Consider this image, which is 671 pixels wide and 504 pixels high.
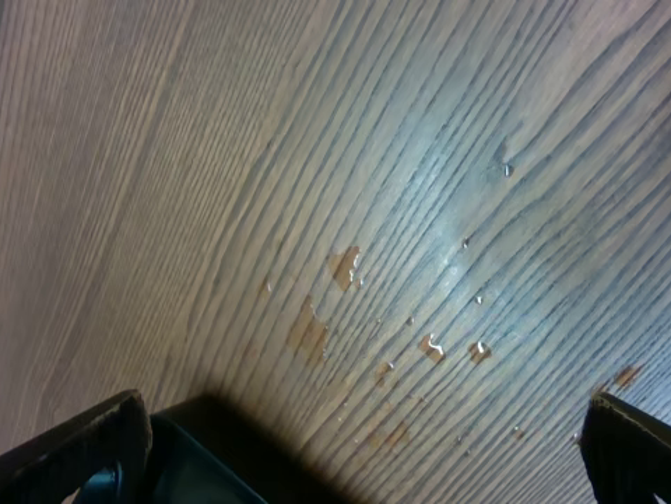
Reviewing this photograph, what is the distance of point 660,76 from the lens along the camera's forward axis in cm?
18.0

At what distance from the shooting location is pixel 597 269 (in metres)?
0.204

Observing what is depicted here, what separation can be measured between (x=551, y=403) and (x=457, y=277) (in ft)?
0.262

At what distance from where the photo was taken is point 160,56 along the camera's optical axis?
30.0 centimetres

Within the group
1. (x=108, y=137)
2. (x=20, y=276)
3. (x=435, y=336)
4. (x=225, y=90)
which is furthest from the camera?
(x=20, y=276)

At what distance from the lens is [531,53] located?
20.1 cm

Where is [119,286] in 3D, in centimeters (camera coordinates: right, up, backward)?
(-16.5, -2.6, -35.8)

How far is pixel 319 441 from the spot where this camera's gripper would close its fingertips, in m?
0.223

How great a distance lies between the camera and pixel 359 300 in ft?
0.869

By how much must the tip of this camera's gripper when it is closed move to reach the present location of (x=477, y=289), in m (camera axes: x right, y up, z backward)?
(0.068, 0.015, -0.137)

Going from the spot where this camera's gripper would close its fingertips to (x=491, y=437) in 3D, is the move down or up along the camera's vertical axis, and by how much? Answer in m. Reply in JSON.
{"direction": "down", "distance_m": 0.067}

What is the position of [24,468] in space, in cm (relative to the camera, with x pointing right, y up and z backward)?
(-4.3, -3.0, -6.6)

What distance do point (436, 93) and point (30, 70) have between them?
32.0 cm

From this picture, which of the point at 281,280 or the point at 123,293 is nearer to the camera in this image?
the point at 281,280

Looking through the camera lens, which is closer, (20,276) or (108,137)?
(108,137)

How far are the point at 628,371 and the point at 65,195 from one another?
1.308 ft

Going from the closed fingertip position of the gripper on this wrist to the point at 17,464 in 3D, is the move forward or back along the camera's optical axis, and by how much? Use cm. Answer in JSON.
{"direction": "back", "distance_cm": 2.9}

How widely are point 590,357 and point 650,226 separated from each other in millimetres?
68

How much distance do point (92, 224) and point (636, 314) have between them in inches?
14.35

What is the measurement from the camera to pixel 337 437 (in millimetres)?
291

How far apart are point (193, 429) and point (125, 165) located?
0.187m

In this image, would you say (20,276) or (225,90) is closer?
(225,90)

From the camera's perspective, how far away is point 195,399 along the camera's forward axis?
0.328 meters

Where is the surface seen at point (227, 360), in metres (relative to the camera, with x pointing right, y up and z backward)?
(-0.075, -0.076, -0.321)

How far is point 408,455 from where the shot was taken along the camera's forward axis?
26.9 cm

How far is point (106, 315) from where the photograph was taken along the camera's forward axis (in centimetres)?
37.1

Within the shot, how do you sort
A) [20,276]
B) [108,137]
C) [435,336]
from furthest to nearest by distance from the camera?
1. [20,276]
2. [108,137]
3. [435,336]
